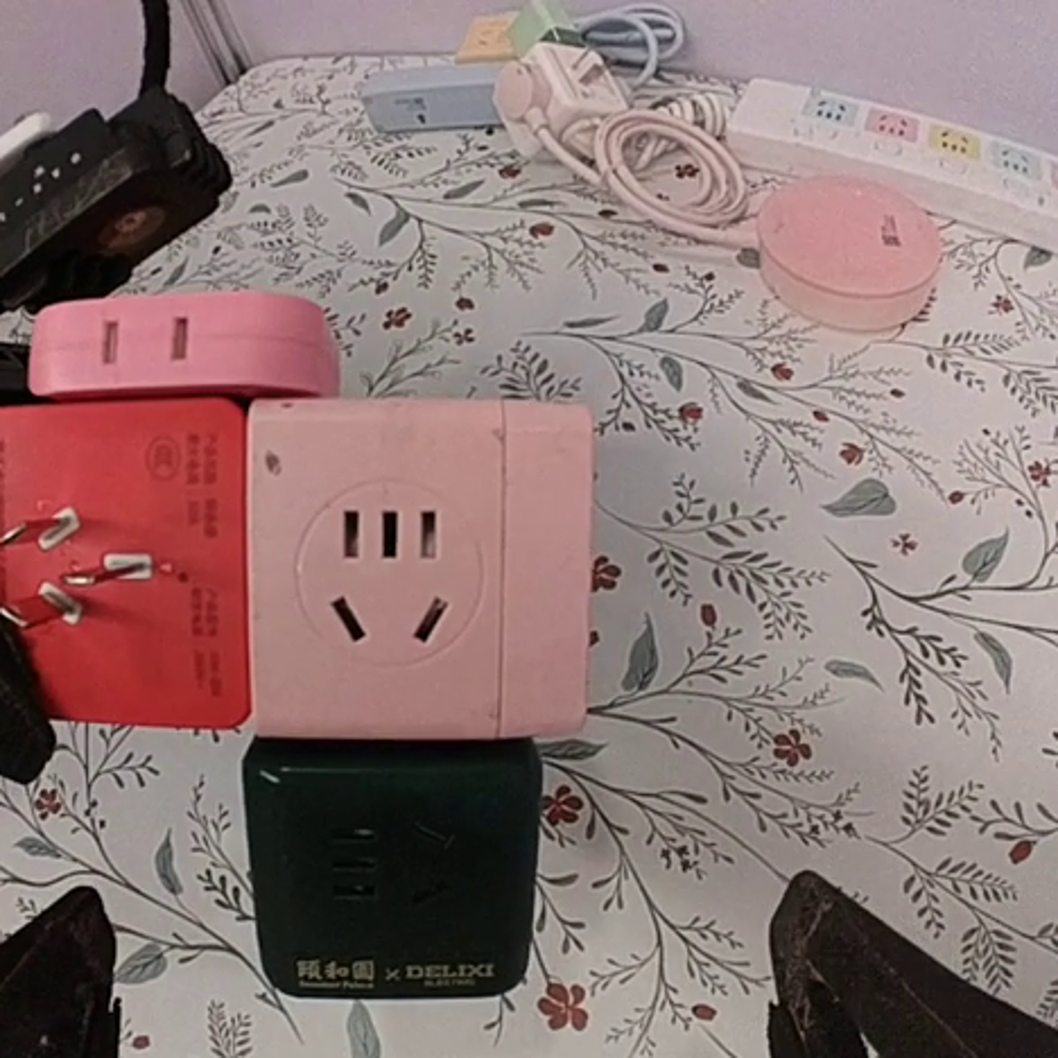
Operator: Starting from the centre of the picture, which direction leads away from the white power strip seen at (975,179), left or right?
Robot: left
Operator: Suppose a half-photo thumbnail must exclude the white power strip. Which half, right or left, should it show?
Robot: left
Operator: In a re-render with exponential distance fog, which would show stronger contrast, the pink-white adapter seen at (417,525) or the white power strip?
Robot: the pink-white adapter
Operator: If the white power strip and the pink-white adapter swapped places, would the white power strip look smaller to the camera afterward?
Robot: no
